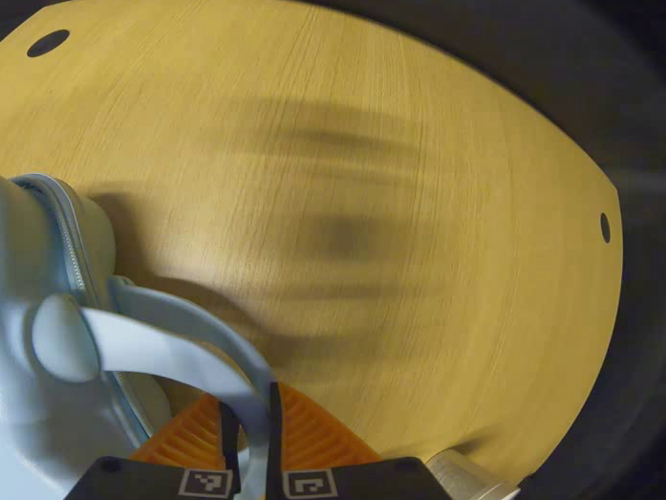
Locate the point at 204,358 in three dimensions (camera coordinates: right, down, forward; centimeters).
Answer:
(-4.3, 4.3, 9.3)

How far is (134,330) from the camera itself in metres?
0.084

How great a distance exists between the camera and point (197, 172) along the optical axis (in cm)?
19.7

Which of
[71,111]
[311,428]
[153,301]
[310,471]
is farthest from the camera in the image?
[71,111]

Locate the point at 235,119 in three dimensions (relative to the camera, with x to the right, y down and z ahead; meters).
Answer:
(-0.069, -0.116, 0.207)

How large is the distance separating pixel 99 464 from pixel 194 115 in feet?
0.813

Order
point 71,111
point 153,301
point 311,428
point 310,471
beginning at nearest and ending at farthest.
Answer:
point 310,471 < point 311,428 < point 153,301 < point 71,111

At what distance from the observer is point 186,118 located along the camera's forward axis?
0.647 ft

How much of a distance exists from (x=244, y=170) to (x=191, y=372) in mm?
163

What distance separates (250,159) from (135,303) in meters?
0.140

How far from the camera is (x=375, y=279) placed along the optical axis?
224 millimetres

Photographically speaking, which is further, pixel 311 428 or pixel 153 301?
pixel 153 301

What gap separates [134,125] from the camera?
18.5cm

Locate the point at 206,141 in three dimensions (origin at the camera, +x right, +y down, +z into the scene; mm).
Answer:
(-89, -94, 200)

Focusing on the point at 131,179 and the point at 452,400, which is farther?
the point at 452,400

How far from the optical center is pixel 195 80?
202mm

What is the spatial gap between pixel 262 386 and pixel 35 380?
99 mm

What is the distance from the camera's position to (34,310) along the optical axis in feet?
0.210

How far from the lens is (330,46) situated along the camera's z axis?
23.8 centimetres

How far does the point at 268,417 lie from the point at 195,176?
0.594ft

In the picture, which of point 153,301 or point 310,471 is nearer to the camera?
point 310,471

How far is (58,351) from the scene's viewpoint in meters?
0.065

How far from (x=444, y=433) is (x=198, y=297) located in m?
0.274
